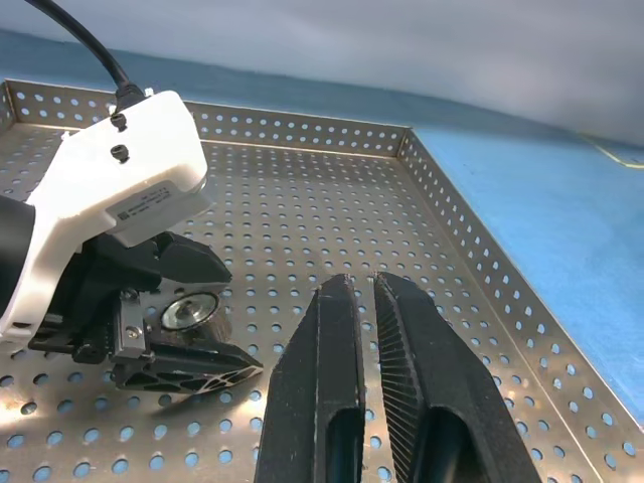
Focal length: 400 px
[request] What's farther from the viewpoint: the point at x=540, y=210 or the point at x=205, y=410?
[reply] The point at x=540, y=210.
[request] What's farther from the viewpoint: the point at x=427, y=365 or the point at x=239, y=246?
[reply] The point at x=239, y=246.
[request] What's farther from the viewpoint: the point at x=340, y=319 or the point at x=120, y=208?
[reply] The point at x=120, y=208.
